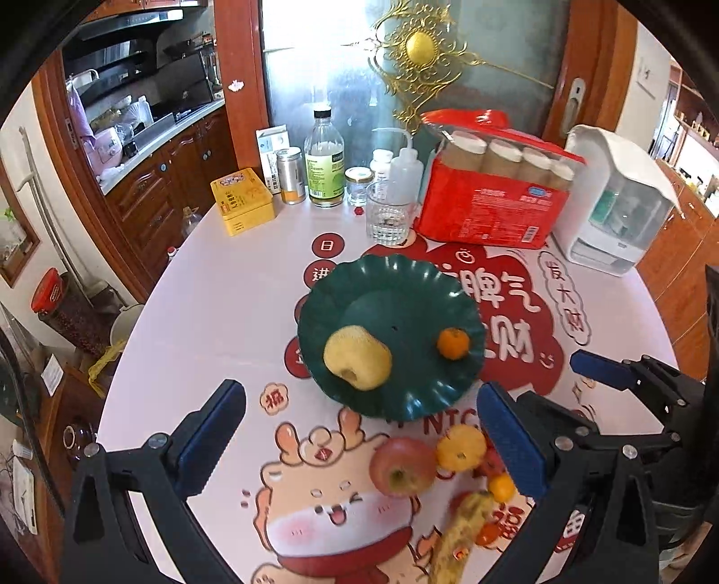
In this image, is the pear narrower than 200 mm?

Yes

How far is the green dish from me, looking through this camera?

383 mm

